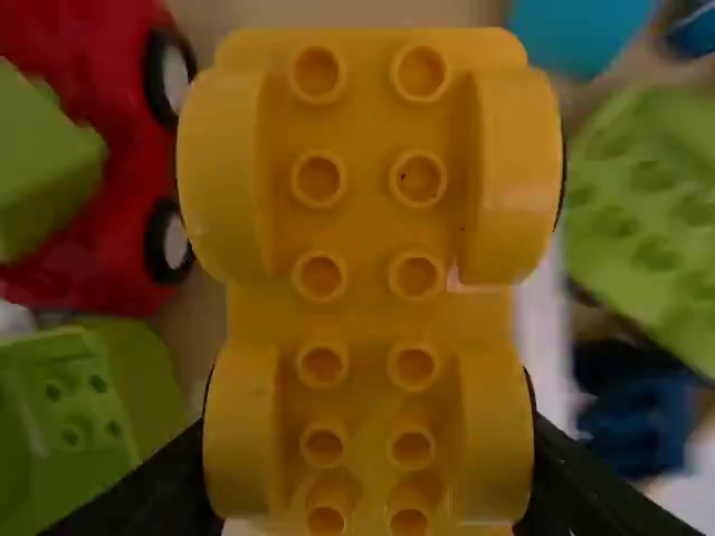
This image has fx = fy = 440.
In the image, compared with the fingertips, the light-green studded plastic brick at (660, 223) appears higher.
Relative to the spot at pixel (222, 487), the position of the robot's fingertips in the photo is higher.
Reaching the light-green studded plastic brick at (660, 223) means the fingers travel 77mm right, 34mm up and 39mm forward.
